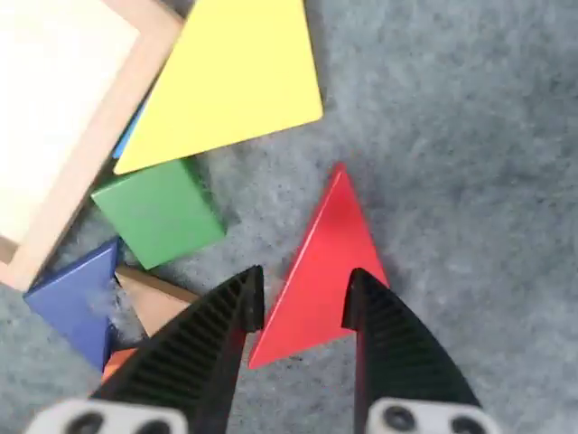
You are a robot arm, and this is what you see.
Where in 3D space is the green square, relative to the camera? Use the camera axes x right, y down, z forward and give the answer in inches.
(-1.8, -0.1, 5.9)
